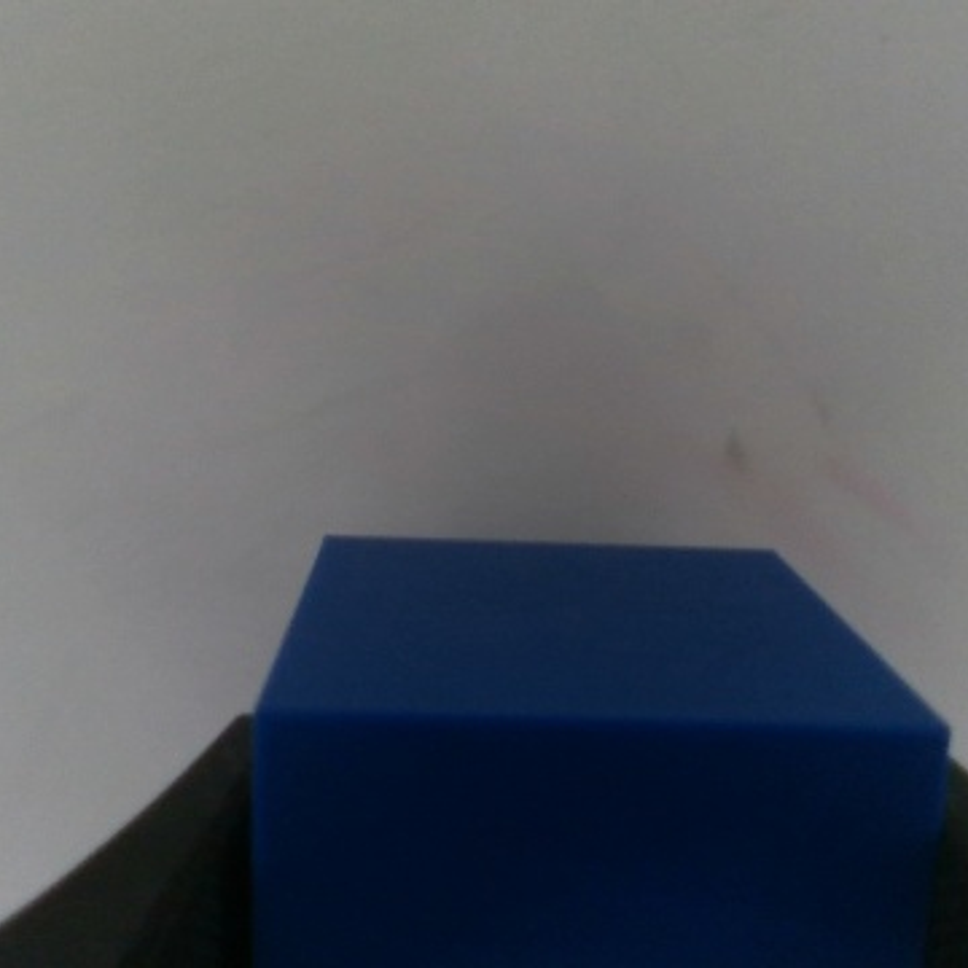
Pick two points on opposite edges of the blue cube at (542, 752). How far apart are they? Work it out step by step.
Physical span ≈ 5.6 cm
Endpoints: (254, 752), (945, 752)
Apparent span = 945 − 254 = 691 px
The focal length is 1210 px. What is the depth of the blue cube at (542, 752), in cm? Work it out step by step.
Depth = focal length × physical span / apparent span = 1210 × 5.6 / 691 = 9.8 cm
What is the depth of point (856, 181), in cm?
17.9
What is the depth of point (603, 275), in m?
0.178
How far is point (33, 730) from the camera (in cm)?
18.6
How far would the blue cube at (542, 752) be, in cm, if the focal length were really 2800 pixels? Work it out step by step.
Depth = focal length × physical span / apparent span = 2800 × 5.6 / 691 = 22.7 cm
